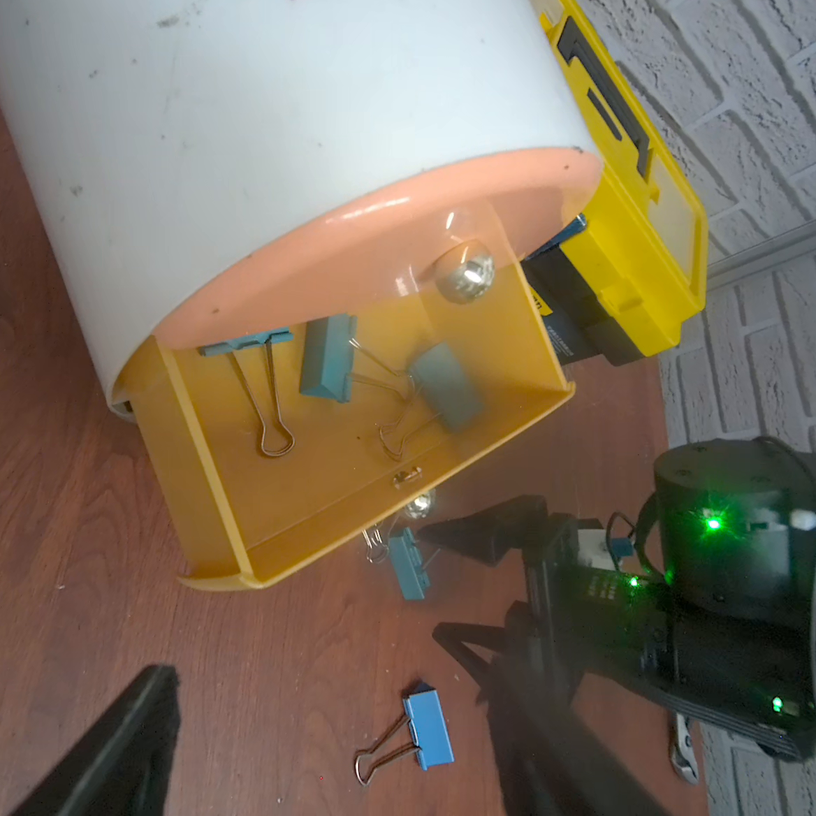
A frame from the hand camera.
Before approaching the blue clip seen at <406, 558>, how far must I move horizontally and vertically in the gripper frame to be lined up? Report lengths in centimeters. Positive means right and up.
5.6, -19.1
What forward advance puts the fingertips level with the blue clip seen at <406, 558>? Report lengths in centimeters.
23.1
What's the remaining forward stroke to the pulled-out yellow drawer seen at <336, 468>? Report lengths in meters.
0.154
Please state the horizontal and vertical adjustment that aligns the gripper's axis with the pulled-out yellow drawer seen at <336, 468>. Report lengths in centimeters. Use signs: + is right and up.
-0.1, -5.7
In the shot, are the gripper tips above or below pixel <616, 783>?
above
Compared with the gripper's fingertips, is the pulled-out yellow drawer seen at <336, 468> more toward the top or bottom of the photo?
top
